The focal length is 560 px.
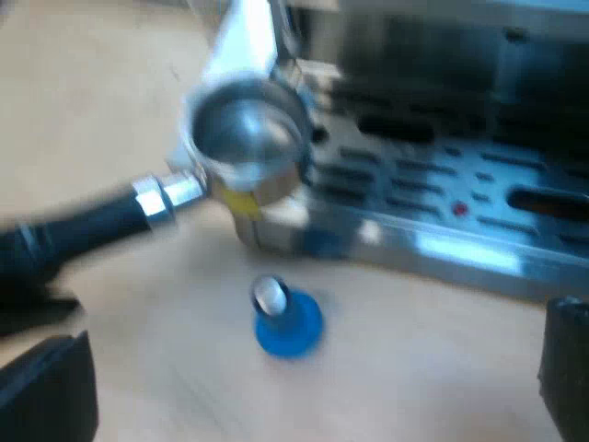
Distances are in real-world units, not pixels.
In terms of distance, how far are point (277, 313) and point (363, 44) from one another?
201mm

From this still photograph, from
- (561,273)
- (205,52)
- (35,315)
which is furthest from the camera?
(205,52)

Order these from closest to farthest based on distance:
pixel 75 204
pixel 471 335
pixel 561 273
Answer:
pixel 561 273 < pixel 471 335 < pixel 75 204

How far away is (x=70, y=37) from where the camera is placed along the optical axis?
57.1 cm

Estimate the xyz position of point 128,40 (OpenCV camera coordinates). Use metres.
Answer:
(-0.172, -0.188, 0.558)

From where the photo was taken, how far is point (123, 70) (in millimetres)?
544

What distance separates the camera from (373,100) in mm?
419

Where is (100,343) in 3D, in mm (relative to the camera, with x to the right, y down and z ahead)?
(-154, 86, 432)

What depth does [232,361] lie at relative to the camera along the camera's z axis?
41.0 centimetres

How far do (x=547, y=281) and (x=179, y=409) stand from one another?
0.262 meters

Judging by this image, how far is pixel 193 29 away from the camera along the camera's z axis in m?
0.551

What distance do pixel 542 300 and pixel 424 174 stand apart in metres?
0.114

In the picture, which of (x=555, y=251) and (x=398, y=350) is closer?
(x=555, y=251)

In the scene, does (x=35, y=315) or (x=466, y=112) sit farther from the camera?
(x=466, y=112)

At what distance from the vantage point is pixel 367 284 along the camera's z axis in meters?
0.419

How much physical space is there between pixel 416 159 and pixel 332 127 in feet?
0.219

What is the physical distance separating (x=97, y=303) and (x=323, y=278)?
18.0 centimetres

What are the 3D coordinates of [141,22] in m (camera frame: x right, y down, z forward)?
(-0.161, -0.208, 0.565)

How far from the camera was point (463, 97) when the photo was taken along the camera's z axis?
409mm

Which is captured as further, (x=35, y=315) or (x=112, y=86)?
(x=112, y=86)

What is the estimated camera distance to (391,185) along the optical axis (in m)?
0.388

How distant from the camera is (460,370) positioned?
1.259 ft

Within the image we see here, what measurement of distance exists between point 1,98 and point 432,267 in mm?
444
